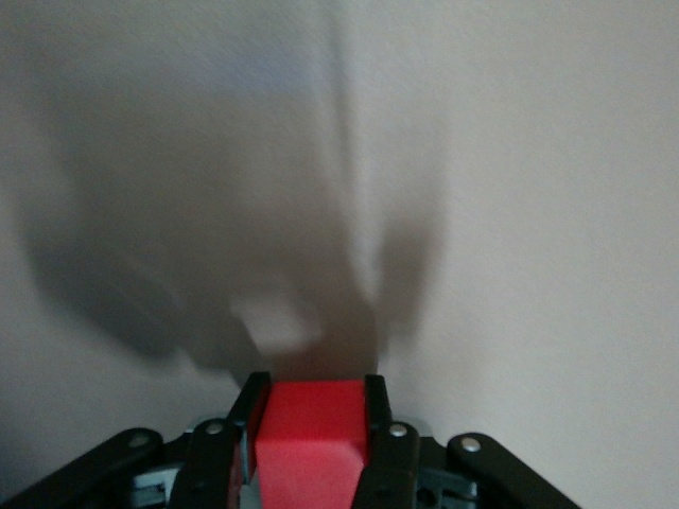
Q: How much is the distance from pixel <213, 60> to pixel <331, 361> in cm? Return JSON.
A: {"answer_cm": 11.3}
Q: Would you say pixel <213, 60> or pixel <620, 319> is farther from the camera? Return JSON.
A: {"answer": "pixel <620, 319>"}
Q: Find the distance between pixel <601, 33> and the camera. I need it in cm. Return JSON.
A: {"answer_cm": 12.5}
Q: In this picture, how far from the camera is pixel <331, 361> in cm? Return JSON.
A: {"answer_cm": 16.3}
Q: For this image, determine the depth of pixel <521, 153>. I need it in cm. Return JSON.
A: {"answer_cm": 13.8}
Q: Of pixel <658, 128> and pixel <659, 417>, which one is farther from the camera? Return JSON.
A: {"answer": "pixel <659, 417>"}
